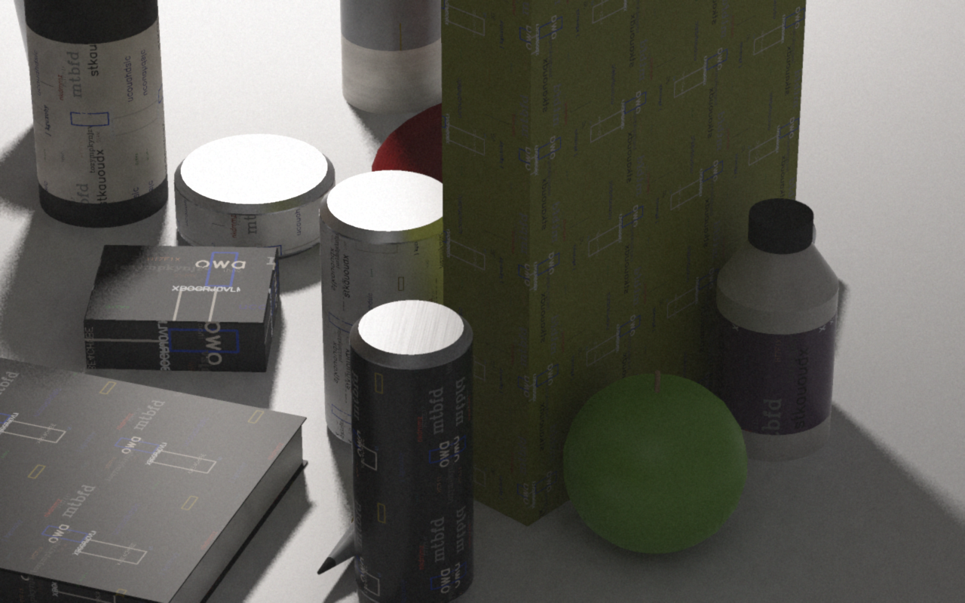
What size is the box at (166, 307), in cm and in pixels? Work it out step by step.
Actual size ≈ 9.4 cm
Opposite edges: (88, 306), (277, 310)
Size in pixels = √((277 − 88)² + (310 − 306)²) = 189 px
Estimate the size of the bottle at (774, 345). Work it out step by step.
Actual size ≈ 12.6 cm
Opposite edges: (768, 460), (782, 198)
Size in pixels = √((782 − 768)² + (460 − 198)²) = 262 px
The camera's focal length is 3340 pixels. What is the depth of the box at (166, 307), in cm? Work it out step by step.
Distance = focal length × actual size ÷ size in pixels = 3340 × 9.4 ÷ 189 = 166.1 cm
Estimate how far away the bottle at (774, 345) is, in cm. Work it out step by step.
Distance = focal length × actual size ÷ size in pixels = 3340 × 12.6 ÷ 262 = 160.6 cm
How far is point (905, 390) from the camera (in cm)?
163.5
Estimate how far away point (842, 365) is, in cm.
165.4
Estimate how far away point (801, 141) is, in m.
1.858
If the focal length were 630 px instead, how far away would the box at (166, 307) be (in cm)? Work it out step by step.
Distance = focal length × actual size ÷ size in pixels = 630 × 9.4 ÷ 189 = 31.3 cm
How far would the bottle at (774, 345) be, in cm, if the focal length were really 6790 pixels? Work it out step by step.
Distance = focal length × actual size ÷ size in pixels = 6790 × 12.6 ÷ 262 = 326.5 cm
